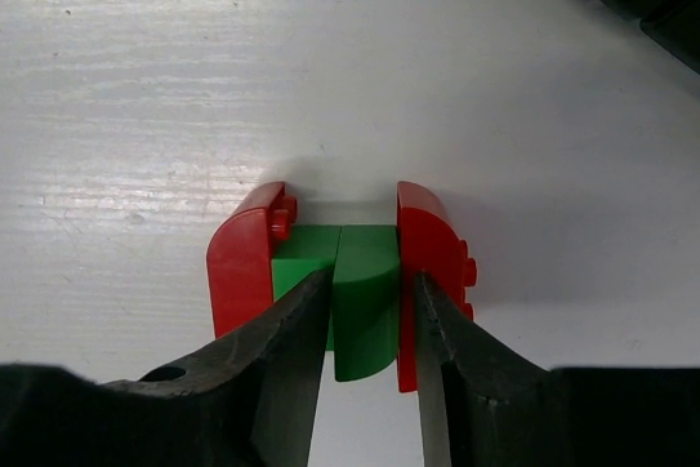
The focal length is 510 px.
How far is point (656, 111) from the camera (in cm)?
17.0
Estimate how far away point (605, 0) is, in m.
0.135
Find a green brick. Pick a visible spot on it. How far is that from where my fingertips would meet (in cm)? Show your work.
Where the fingertips would meet: at (369, 284), depth ≈ 14.9 cm
Green brick: at (368, 263), depth ≈ 14.8 cm
Forward = object depth - fingertip depth = 14.8 - 14.9 = -0.1 cm
Right of the fingertips ≈ 0.0 cm
Down from the fingertips ≈ -0.6 cm
Total distance = sqrt(forward^2 + right^2 + down^2) = sqrt((-0.1)^2 + 0.0^2 + (-0.6)^2) = 0.6 cm
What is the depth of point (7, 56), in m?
0.158
